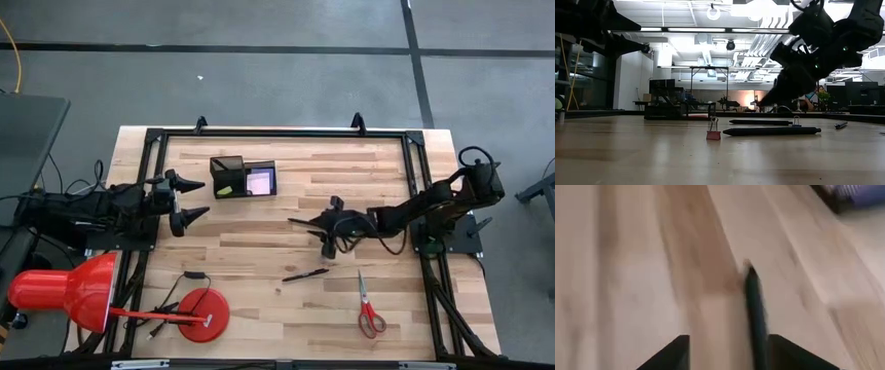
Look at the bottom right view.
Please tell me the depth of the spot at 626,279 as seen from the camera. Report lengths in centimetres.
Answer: Approx. 17.4 centimetres.
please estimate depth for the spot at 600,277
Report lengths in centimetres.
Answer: Approx. 17.3 centimetres.
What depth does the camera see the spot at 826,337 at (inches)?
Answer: Approx. 6.4 inches.
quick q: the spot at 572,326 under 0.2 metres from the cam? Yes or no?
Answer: Yes.
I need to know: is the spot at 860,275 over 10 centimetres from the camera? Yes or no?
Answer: Yes.
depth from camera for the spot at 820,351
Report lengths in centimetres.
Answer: Approx. 15.7 centimetres.
